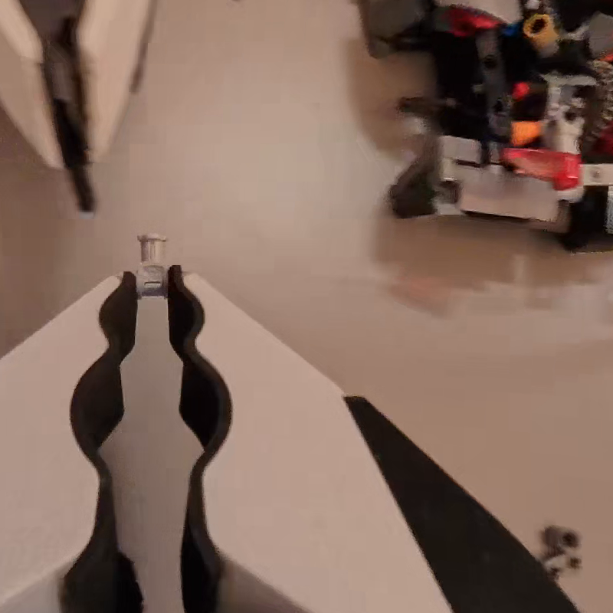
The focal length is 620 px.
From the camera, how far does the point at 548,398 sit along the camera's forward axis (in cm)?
24.0

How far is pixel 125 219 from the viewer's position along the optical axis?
0.20 metres

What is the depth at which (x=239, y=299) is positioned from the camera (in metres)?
0.21

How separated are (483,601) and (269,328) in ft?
0.48

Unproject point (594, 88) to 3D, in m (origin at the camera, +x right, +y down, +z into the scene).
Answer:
(0.094, -0.075, 0.252)

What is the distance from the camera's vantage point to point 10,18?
0.12 metres

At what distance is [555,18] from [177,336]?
19.3 centimetres

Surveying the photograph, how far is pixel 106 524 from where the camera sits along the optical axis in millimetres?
70

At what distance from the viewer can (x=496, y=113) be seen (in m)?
0.23

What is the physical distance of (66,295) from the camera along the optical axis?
0.627 ft

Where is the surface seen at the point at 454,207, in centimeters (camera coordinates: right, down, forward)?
(4.4, -3.1, 22.1)

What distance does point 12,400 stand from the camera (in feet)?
0.28

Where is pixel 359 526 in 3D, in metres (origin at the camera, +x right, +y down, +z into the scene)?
(0.005, 0.027, 0.077)

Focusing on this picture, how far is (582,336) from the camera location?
0.825ft
